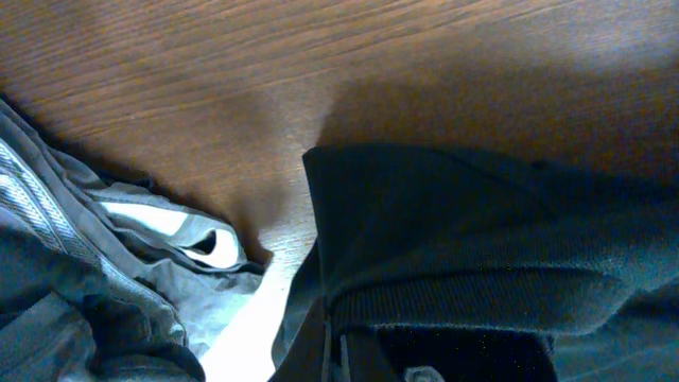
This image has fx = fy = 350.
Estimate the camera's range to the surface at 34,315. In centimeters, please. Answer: That's 16.7 centimeters.
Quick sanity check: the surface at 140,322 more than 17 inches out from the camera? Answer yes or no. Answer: no
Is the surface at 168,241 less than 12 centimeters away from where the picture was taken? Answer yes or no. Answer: no
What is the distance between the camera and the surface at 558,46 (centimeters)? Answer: The depth is 17.6 centimeters.
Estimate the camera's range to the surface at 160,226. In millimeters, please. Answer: 227 millimeters, roughly.
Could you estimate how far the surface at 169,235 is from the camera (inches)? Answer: Around 9.0 inches.
